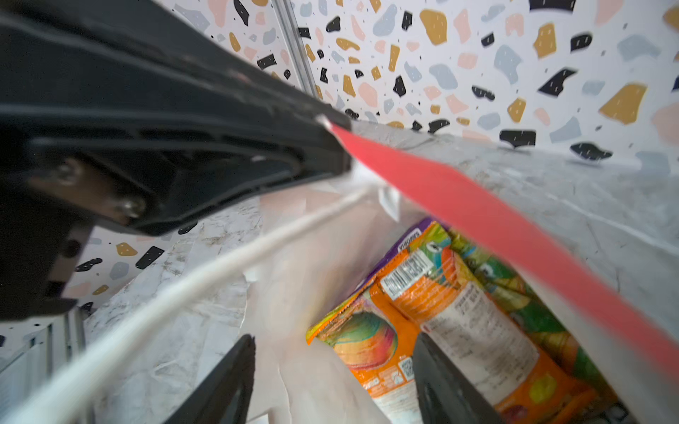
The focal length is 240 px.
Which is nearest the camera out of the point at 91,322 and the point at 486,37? the point at 486,37
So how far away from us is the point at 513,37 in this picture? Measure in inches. 14.1 inches
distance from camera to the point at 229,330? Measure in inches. 14.0 inches
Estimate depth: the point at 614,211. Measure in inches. 12.3 inches
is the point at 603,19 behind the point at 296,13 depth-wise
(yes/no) no
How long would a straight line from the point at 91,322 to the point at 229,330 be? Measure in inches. 12.2 inches
